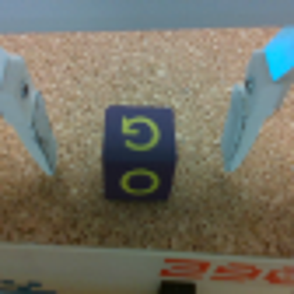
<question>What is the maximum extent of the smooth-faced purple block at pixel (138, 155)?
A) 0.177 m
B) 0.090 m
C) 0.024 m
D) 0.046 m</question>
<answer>D</answer>
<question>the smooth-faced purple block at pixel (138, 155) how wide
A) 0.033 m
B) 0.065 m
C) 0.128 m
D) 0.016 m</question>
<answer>A</answer>
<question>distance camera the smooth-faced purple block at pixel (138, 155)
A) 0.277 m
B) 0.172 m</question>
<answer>B</answer>
